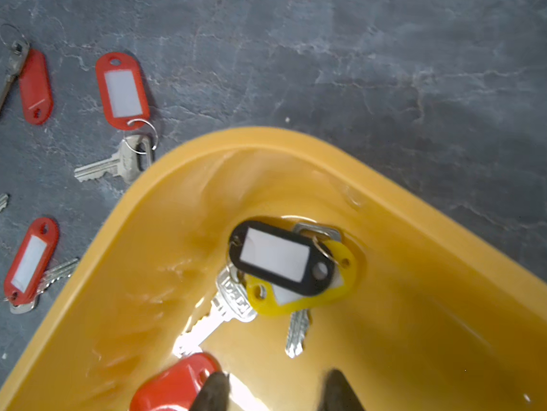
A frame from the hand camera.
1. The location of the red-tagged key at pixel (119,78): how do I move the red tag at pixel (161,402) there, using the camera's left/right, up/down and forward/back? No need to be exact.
32 millimeters left, 148 millimeters up and 27 millimeters forward
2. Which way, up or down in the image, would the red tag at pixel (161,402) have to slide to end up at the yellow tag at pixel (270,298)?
up
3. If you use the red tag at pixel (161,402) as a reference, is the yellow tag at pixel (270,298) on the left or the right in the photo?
right
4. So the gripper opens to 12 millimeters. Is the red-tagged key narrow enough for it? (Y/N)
N
